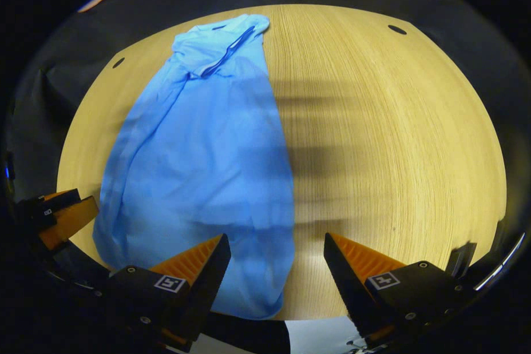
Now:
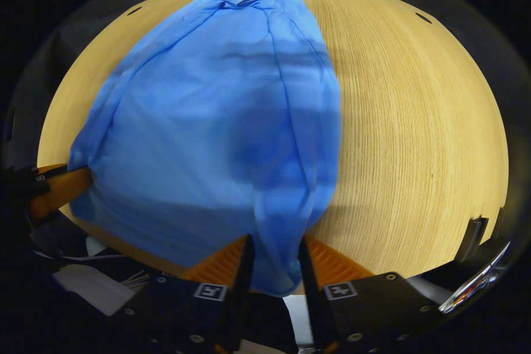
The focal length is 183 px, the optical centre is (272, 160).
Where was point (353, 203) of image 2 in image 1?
[310, 260]
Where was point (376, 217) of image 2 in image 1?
hidden
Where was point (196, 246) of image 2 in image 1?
hidden
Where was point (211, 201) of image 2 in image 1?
hidden
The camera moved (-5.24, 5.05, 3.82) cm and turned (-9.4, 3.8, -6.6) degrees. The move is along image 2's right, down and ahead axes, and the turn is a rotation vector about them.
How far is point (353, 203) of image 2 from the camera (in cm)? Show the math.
In image 1: (310, 260)
Lens distortion: too large to triangulate
Depth ≈ 13.8 cm
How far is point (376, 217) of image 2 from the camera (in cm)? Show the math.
In image 1: hidden, so can't triangulate
Depth ≈ 13.5 cm
